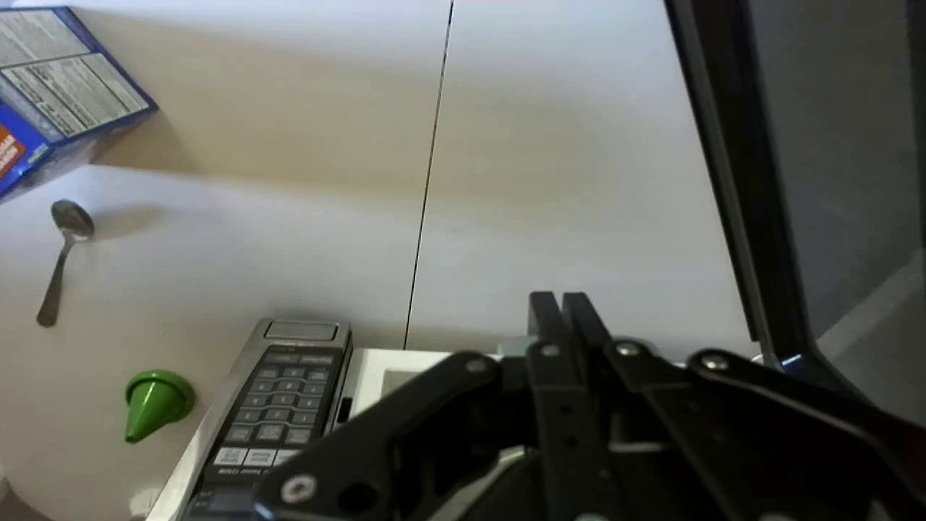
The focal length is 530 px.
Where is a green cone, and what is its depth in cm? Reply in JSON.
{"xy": [158, 401], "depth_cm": 56.7}
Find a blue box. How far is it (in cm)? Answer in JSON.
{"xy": [72, 94], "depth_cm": 36.9}
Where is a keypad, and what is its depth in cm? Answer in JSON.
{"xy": [278, 404], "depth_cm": 41.8}
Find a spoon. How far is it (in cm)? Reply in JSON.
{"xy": [72, 221], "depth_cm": 49.3}
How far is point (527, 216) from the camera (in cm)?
51.2
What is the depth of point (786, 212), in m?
0.496
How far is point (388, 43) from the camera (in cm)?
43.6
